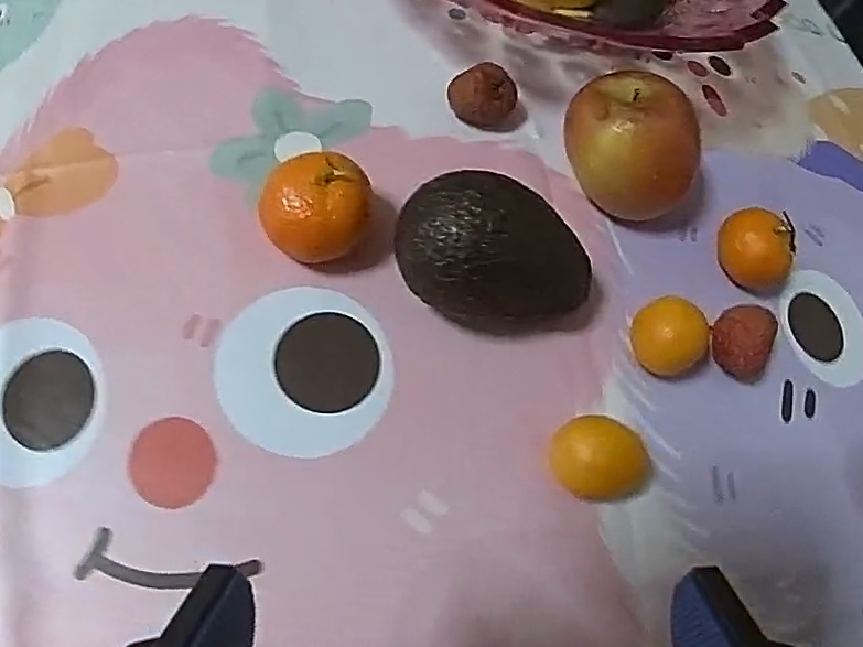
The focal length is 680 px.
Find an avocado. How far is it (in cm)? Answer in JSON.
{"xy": [486, 249], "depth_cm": 22.9}
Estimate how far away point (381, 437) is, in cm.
24.9
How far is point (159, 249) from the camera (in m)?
0.253
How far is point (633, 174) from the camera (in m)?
0.269
